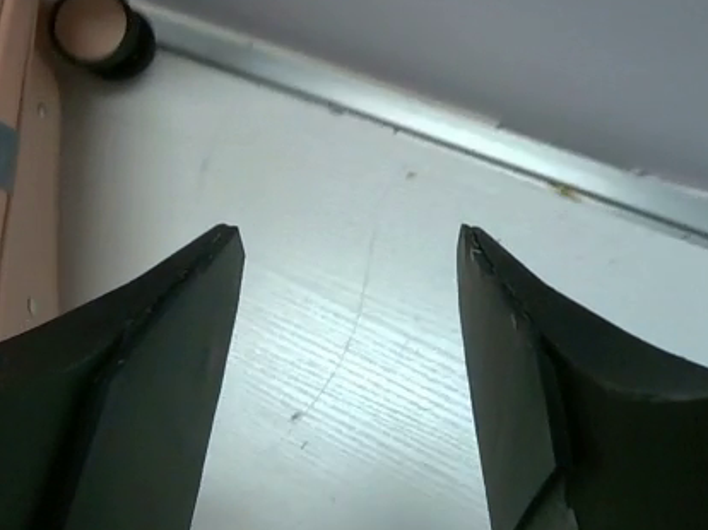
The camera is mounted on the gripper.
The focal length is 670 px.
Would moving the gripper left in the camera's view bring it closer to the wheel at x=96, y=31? yes
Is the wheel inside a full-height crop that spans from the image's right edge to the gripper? no
